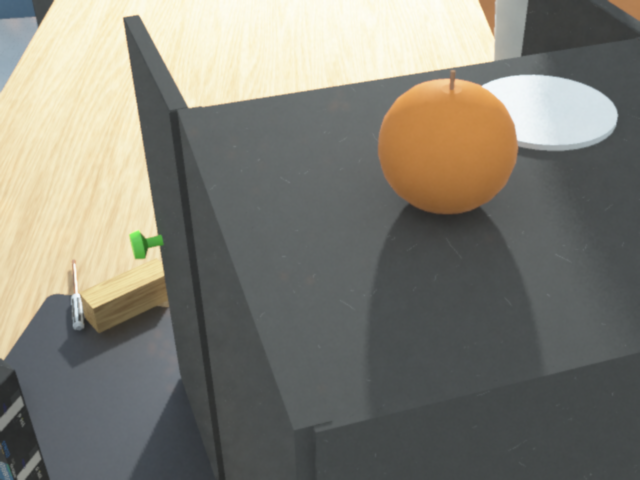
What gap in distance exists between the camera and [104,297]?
101.4 centimetres

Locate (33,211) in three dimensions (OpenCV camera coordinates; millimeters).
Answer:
(-400, -40, 1227)

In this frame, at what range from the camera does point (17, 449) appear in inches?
29.29

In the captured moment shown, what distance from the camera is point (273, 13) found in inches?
69.76

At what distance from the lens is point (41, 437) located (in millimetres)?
899

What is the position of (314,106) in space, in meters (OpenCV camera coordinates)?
(-0.004, -0.089, 0.587)

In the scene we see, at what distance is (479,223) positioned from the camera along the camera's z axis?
0.48 meters

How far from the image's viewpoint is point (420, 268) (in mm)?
448

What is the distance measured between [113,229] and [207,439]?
44.1cm

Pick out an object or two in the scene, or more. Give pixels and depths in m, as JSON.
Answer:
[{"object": "coaster", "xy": [555, 111], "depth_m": 0.568}]

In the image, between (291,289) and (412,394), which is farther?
(291,289)

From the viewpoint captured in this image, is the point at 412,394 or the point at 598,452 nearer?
the point at 412,394

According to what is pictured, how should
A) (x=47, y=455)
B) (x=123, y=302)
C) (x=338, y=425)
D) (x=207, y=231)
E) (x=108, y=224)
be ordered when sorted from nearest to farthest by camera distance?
(x=338, y=425) → (x=207, y=231) → (x=47, y=455) → (x=123, y=302) → (x=108, y=224)

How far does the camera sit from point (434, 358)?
0.40m

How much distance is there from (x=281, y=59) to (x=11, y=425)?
1014 mm

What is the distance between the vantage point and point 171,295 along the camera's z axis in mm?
853

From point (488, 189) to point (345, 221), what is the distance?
3.13 inches

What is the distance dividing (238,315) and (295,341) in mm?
76
